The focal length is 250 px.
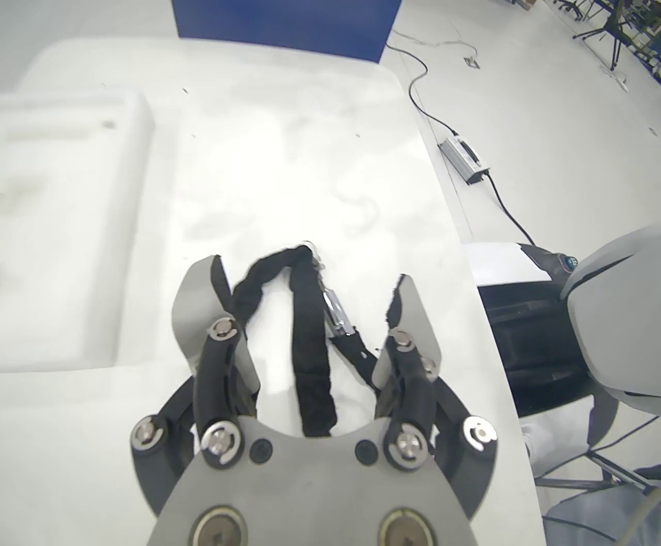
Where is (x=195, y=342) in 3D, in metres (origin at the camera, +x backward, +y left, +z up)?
(-0.089, 0.044, -0.024)

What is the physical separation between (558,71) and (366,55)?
11.032 ft

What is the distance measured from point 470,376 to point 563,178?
2.065m

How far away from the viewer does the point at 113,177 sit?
228 millimetres

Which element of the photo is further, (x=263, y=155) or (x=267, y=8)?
(x=267, y=8)

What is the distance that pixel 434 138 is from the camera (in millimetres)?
1365

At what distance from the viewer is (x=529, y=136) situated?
159.6cm

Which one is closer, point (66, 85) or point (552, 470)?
point (66, 85)

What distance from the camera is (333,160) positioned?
33.8cm

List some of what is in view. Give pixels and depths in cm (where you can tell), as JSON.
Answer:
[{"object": "chain", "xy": [309, 351]}, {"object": "white foam tray", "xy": [67, 206], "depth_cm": 21.2}, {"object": "silver cylinder", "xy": [336, 314], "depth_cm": 23.9}]

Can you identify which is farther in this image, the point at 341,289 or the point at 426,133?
the point at 426,133

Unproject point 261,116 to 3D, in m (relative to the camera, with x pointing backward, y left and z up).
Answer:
(-0.344, 0.079, 0.229)

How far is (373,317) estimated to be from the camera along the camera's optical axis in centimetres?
26.4

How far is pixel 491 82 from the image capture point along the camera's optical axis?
176.8 cm

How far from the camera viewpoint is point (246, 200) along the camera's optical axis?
289mm

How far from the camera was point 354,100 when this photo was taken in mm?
396

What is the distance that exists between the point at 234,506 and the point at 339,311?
0.196 meters

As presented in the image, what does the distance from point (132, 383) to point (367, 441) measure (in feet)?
0.740
